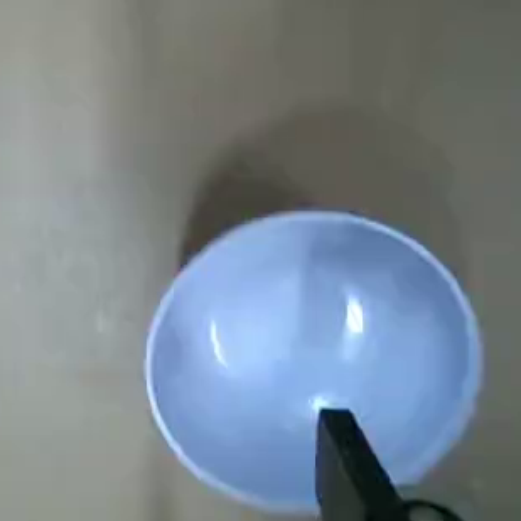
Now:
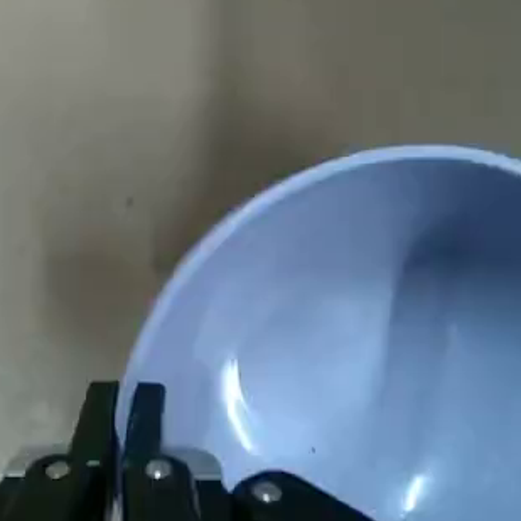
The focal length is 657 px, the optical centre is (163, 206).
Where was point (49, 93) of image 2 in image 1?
[105, 114]
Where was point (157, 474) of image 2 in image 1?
on the gripper
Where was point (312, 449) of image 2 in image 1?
[270, 339]
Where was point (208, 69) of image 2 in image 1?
[209, 99]
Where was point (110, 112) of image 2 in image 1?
[144, 126]
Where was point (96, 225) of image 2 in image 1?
[136, 199]
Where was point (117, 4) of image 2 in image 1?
[149, 56]
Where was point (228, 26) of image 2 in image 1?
[222, 71]
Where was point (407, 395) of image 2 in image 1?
[329, 308]
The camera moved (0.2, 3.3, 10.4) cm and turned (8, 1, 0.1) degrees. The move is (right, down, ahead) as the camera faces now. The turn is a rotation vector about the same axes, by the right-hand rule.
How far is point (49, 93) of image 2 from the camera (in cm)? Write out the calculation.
In image 1: (105, 114)
Lens distortion: small
With the camera's turn undone = (105, 114) rotated by (-8, -1, -0.1) degrees = (94, 206)
Shift in y = 206 - 93 = 113 px
Pixels from centre = 206 - 206 = 0 px
Depth = (focal length * move down - pixels from centre * move ahead) / shift = (657 * 3.3 - 0 * 10.4) / 113 = (2168.1 - 0) / 113 = 2168.1 / 113 = 19.2 cm
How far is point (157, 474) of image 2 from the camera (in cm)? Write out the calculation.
In image 1: it moves with the camera, so can't triangulate
Depth by eye: about 10.8 cm
